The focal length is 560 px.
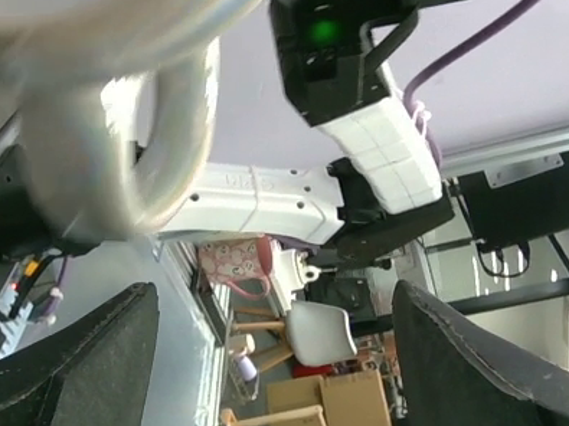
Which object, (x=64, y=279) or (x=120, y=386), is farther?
(x=64, y=279)

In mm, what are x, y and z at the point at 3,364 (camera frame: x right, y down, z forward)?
(-46, 25, 90)

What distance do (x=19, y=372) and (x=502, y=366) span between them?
75 mm

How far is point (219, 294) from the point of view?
1.10m

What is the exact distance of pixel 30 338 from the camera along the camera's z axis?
51.8 centimetres

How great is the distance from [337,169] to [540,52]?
376mm

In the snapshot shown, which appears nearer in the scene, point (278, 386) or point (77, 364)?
point (77, 364)

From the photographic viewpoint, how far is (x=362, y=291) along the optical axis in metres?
5.29

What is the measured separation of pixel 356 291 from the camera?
206.31 inches

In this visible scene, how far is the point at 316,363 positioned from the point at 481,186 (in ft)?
10.15

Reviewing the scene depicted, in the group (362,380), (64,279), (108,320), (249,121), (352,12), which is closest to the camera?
(108,320)

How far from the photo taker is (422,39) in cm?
72.3

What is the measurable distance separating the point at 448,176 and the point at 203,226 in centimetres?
47.2

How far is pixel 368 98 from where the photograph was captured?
1.196 ft

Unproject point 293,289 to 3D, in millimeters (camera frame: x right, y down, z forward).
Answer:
(23, 211, 1536)

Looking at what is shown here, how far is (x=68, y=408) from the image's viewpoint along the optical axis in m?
0.09

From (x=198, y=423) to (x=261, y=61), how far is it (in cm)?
54.4

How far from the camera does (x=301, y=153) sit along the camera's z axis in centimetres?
82.6

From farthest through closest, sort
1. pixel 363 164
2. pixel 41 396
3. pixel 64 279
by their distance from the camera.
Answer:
pixel 64 279
pixel 363 164
pixel 41 396

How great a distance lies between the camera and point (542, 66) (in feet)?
2.45

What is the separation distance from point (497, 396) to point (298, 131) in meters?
0.74

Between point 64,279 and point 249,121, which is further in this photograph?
point 249,121

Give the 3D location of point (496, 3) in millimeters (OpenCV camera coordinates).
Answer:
(258, -256, 693)
